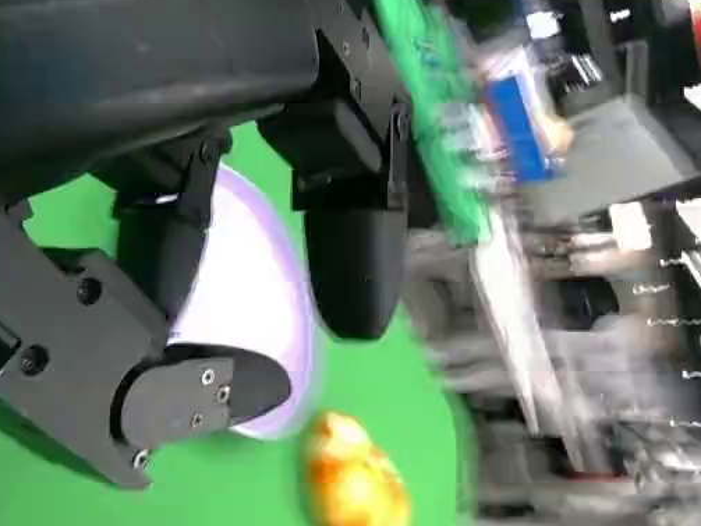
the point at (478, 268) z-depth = 125 cm
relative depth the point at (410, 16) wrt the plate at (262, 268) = 55 cm
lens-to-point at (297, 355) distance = 45 cm
